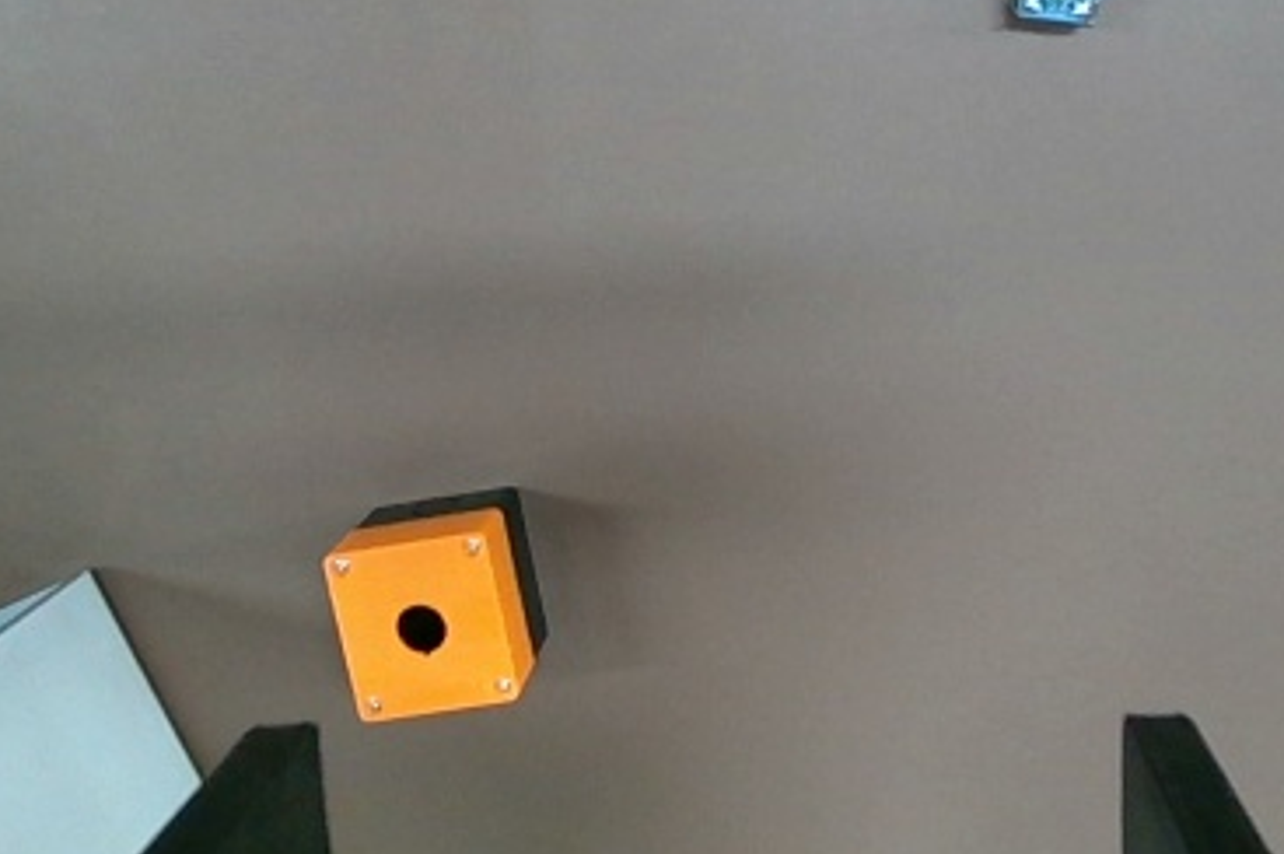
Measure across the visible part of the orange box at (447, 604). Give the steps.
Actual size ≈ 8.8 cm
Opposite edges: (336, 628), (538, 585)
Size in the image = √((538 - 336)² + (628 - 585)²) = 207 px
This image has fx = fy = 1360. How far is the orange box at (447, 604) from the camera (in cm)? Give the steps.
Distance = focal length × actual size / size in the image = 1360 × 8.8 / 207 = 57.8 cm
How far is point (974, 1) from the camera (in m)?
0.595
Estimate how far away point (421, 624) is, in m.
0.594
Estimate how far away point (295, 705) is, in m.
0.657
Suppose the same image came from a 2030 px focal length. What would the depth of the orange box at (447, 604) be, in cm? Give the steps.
Distance = focal length × actual size / size in the image = 2030 × 8.8 / 207 = 86.3 cm
